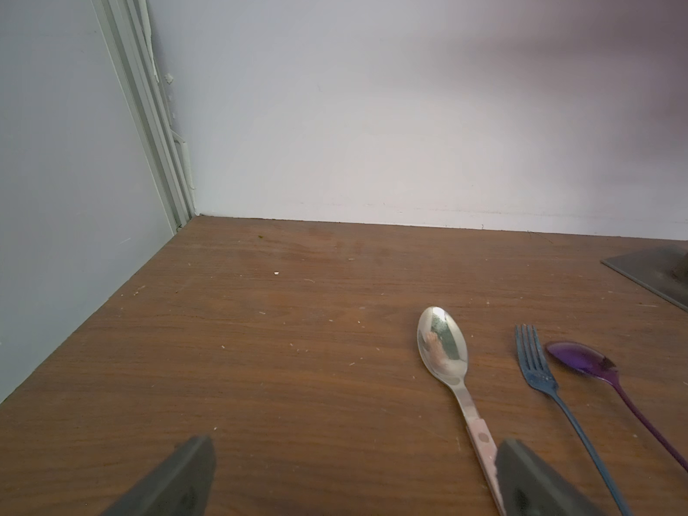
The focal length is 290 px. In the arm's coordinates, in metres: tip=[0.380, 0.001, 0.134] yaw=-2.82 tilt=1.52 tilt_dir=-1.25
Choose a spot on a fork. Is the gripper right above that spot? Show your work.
Fork: pixel (537, 373)
Spot straight below the gripper: below the picture
Gap right in the picture ≈ 0.164 m
Gap up in the picture ≈ 0.126 m
Picture right, in the arm's axes = (cos(yaw), sin(yaw)) = (cos(-2.82), sin(-2.82)) = (-0.949, -0.316)
Picture up, in the arm's axes = (-sin(yaw), cos(yaw)) = (0.316, -0.949)
Move = gap right · picture right + gap up · picture up = 0.164 · (-0.949, -0.316) + 0.126 · (0.316, -0.949) = (-0.116, -0.171) m
New position = tip + move = (0.380, 0.001) + (-0.116, -0.171) = (0.264, -0.170) m
Length of the move = √((-0.116)² + (-0.171)²) = 0.207 m
Lined up (within 0.02 m)? 0.207 ≥ 0.02, so no
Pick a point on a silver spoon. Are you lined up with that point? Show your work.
Silver spoon: pixel (442, 345)
Spot straight below the gripper: below the picture
Gap right in the picture ≈ 0.085 m
Gap up in the picture ≈ 0.148 m
Picture right, in the arm's axes = (cos(yaw), sin(yaw)) = (cos(-2.82), sin(-2.82)) = (-0.949, -0.316)
Picture up, in the arm's axes = (-sin(yaw), cos(yaw)) = (0.316, -0.949)
Move = gap right · picture right + gap up · picture up = 0.085 · (-0.949, -0.316) + 0.148 · (0.316, -0.949) = (-0.034, -0.167) m
New position = tip + move = (0.380, 0.001) + (-0.034, -0.167) = (0.346, -0.166) m
Length of the move = √((-0.034)² + (-0.167)²) = 0.170 m
Lined up (within 0.02 m)? 0.170 ≥ 0.02, so no
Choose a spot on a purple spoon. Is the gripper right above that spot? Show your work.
Purple spoon: pixel (574, 354)
Spot straight below the gripper: below the picture
Gap right in the picture ≈ 0.204 m
Gap up in the picture ≈ 0.140 m
Picture right, in the arm's axes = (cos(yaw), sin(yaw)) = (cos(-2.82), sin(-2.82)) = (-0.949, -0.316)
Picture up, in the arm's axes = (-sin(yaw), cos(yaw)) = (0.316, -0.949)
Move = gap right · picture right + gap up · picture up = 0.204 · (-0.949, -0.316) + 0.140 · (0.316, -0.949) = (-0.149, -0.197) m
New position = tip + move = (0.380, 0.001) + (-0.149, -0.197) = (0.231, -0.196) m
Length of the move = √((-0.149)² + (-0.197)²) = 0.247 m
Lined up (within 0.02 m)? 0.247 ≥ 0.02, so no
